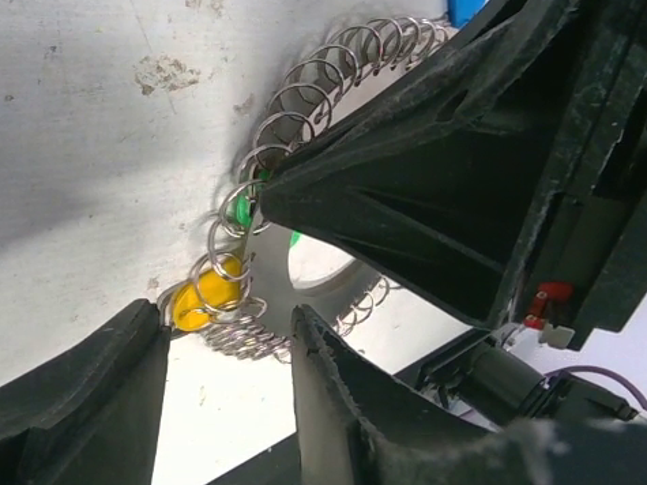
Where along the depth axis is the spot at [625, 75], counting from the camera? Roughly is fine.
Approx. 11 centimetres.
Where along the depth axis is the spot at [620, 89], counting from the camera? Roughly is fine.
Approx. 11 centimetres.
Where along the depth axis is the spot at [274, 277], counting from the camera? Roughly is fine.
Approx. 25 centimetres.
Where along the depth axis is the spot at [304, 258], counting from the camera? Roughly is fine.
Approx. 27 centimetres.
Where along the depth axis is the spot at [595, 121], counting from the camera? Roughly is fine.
Approx. 12 centimetres.
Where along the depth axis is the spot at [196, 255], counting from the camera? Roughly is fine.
Approx. 21 centimetres.
